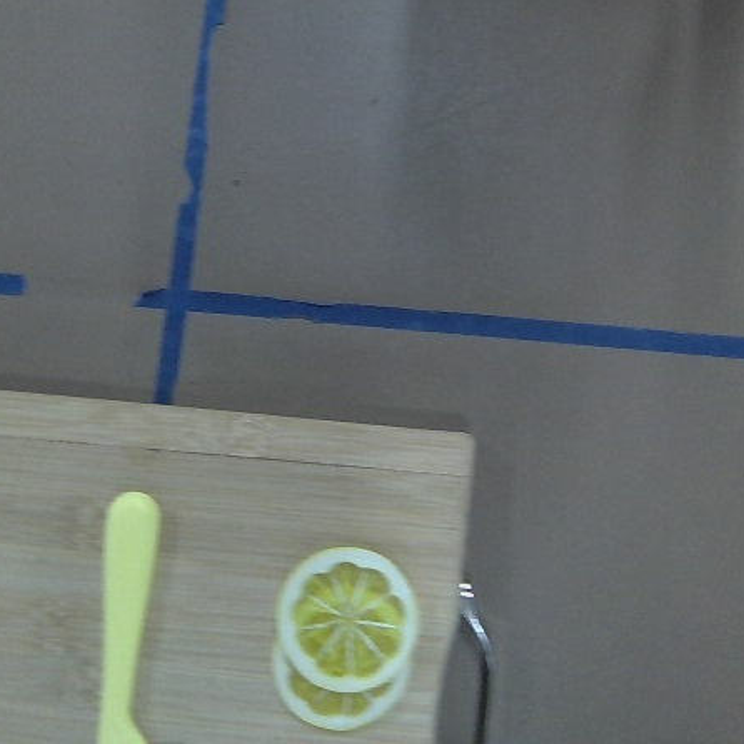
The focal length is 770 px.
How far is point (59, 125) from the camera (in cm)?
35.6
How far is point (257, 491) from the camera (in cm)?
32.6
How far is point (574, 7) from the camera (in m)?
0.35
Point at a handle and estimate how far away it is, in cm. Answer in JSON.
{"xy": [132, 522], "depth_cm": 32.1}
